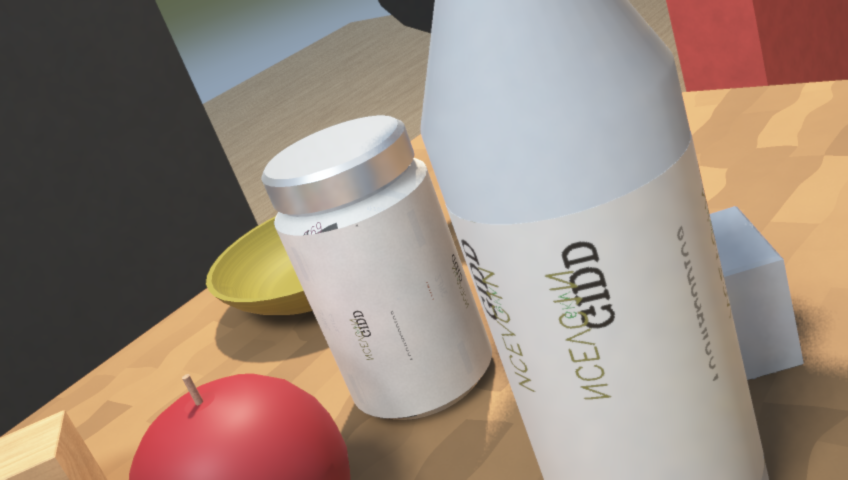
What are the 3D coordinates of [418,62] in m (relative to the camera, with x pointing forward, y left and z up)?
(4.577, 0.028, 0.910)

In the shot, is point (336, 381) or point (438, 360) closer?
point (438, 360)

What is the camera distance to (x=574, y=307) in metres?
0.20

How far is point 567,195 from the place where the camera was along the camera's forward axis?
0.19m

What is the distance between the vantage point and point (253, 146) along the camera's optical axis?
4.18 m

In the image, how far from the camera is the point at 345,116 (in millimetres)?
4110

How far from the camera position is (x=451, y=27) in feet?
0.64

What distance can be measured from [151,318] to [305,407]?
66.3 cm

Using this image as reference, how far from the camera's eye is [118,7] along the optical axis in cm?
86.1

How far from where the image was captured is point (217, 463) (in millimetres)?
260

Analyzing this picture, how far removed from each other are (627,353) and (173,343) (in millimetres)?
333

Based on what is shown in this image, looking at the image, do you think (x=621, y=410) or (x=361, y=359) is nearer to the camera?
(x=621, y=410)

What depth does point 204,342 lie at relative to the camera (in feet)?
1.55

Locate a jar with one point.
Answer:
(379,267)

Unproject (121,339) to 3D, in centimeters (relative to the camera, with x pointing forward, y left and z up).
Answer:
(87.8, 29.8, -9.8)

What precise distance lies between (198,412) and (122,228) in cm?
64.5

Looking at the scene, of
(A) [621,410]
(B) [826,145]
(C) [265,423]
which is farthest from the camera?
(B) [826,145]

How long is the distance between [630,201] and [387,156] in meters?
0.13
